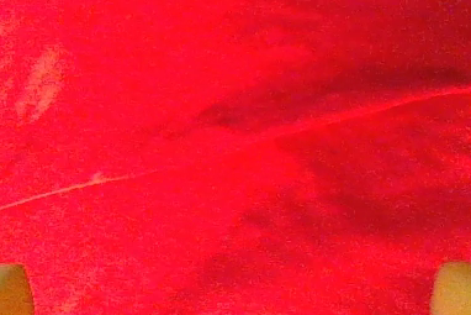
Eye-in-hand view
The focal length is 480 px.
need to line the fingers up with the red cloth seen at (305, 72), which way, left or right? Looks like right.
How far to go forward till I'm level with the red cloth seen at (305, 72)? 6.8 centimeters ahead.
